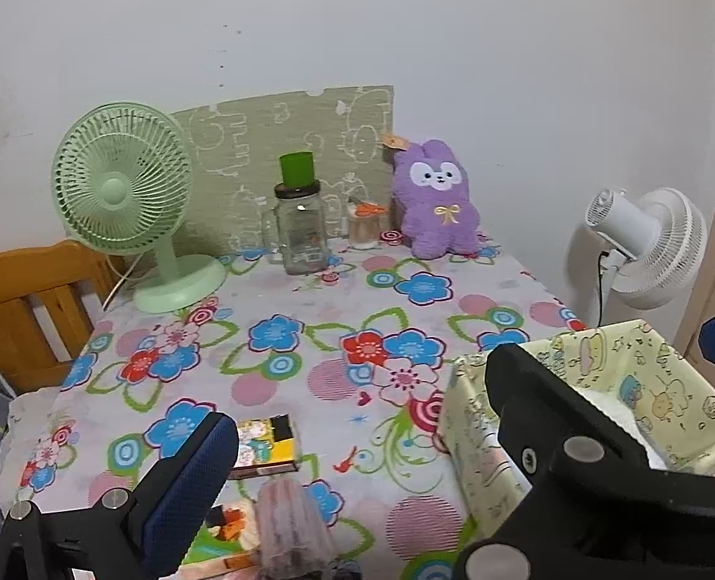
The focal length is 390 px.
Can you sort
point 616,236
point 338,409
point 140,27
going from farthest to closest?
point 616,236
point 140,27
point 338,409

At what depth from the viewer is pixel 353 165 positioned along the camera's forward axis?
70.2 cm

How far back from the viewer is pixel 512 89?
66.5 cm

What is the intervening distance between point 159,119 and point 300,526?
46.8 cm

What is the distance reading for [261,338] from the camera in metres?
0.487

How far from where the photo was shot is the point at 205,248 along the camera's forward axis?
726 millimetres

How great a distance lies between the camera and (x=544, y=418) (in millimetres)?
71

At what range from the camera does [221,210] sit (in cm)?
69.9

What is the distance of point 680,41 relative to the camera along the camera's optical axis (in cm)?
60.4

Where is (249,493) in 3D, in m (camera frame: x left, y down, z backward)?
(0.096, 0.172, -0.294)

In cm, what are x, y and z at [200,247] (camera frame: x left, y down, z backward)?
(30.8, -8.4, -72.4)

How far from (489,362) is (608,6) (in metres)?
0.966

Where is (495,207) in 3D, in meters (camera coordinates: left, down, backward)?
(-0.291, -0.178, -0.786)

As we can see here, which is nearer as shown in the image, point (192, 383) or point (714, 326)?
point (714, 326)

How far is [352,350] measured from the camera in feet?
1.486

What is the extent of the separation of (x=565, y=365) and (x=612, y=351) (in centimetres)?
5.4

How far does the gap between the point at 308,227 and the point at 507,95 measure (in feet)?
1.563

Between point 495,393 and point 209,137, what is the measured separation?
683 mm

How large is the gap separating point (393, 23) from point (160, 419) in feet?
2.298

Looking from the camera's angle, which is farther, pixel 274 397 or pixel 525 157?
pixel 525 157

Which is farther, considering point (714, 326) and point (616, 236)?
point (616, 236)

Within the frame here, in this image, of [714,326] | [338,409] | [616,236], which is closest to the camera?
[714,326]

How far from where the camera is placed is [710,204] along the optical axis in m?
0.865
